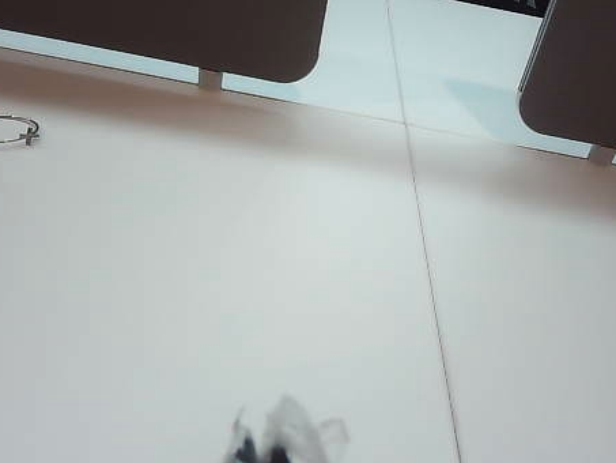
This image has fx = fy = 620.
**Question:** Along the viewing direction, how far away is pixel (75,413)? Say it as you would aloud.
**Answer:** Twenty-seven centimetres

**Question:** Along the viewing direction, how far away is pixel (467,294)? Say it as you would aloud.
**Answer:** Thirty-nine centimetres

**Question:** Along the viewing direction, how far away is pixel (431,459)? Say it as you would aloud.
**Answer:** Twenty-eight centimetres

